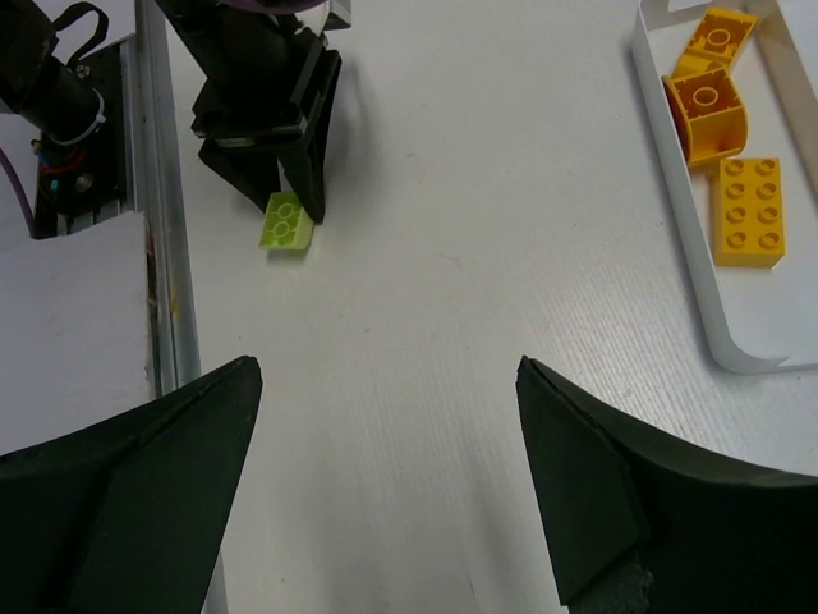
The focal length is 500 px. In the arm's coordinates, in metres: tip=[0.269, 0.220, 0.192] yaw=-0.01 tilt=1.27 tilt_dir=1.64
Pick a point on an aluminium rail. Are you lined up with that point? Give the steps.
Aluminium rail: at (160, 192)
Where the gripper would land if lowered straight down: (467, 444)
Error right in the image ≈ -0.275 m
Error up in the image ≈ 0.231 m
Image right, in the arm's axes = (cos(yaw), sin(yaw)) = (cos(-0.01), sin(-0.01)) = (1.000, -0.010)
Image up, in the arm's axes = (-sin(yaw), cos(yaw)) = (0.010, 1.000)
Move = error right × image right + error up × image up = -0.275 × (1.000, -0.010) + 0.231 × (0.010, 1.000) = (-0.273, 0.234) m
New position = tip + move = (0.269, 0.220) + (-0.273, 0.234) = (-0.004, 0.454) m
Length of the move = √((-0.273)² + 0.234²) = 0.360 m
Lined up (within 0.02 m)? 0.360 ≥ 0.02, so no
